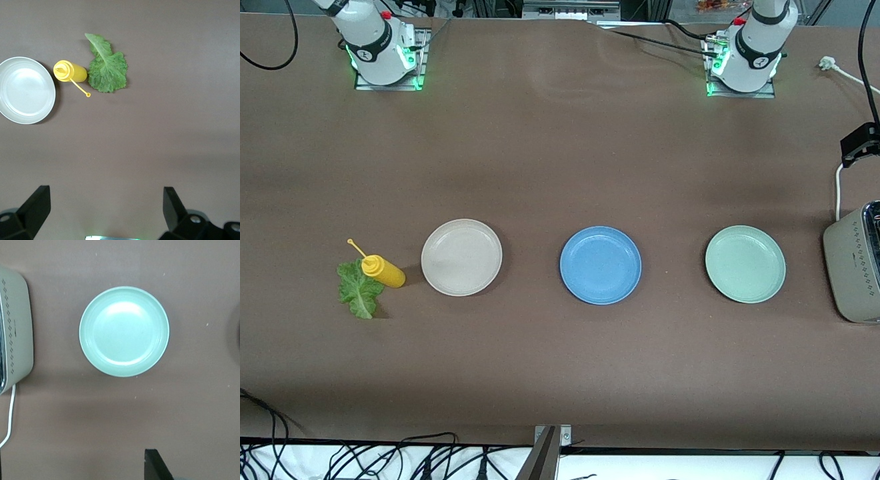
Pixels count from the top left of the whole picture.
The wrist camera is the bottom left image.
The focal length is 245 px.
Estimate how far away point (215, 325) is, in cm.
54.9
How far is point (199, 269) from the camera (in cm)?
53.1
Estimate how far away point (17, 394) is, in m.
0.617
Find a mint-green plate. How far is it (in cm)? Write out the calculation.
Pixel: (123, 331)
Opposite edges: (78, 331), (169, 331)
Size in the image = 169 - 78 = 91 px
True size ≈ 20.0 cm
Distance from the camera = focal length × true size / size in the image = 245 × 20.0 / 91 = 53.8 cm
